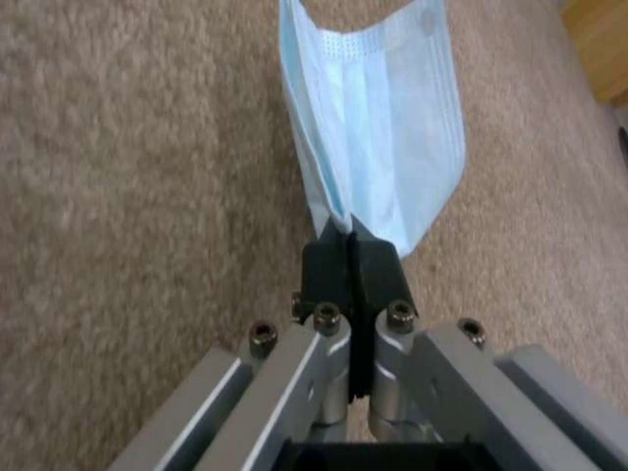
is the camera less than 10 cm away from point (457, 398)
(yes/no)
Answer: yes
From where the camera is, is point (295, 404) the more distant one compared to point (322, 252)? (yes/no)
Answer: no
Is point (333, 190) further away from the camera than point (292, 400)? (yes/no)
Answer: yes
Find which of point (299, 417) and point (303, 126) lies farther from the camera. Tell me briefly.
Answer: Looks like point (303, 126).
